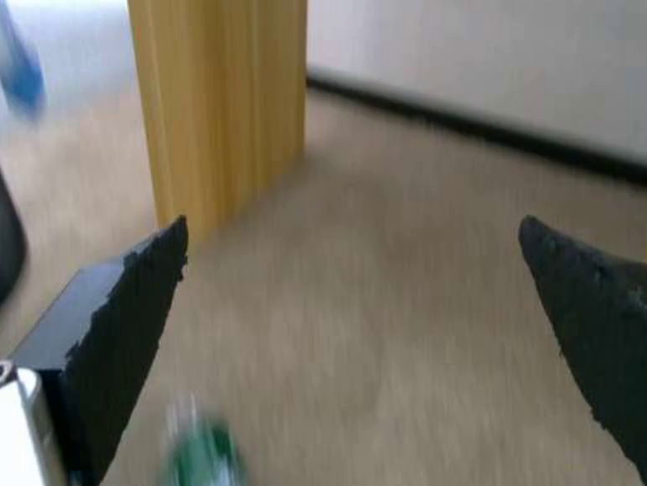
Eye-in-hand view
1. Give me the depth of the spot at pixel [493, 477]. Measure in centimeters. Just the number.
43.3
2. Who's farther from the camera here, the spot at pixel [226, 221] or the spot at pixel [317, 478]?
spot at pixel [226, 221]
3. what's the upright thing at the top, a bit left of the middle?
it looks like a yellowish-brown wooden post or the end of a wooden frame.
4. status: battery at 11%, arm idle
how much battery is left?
the battery is at 11%.
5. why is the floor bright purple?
it's not purple, it's beige-brown
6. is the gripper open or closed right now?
it's open
7. Along the viewing direction, how far away is the point near [201, 457] in centimeters? Just the number.
41.8
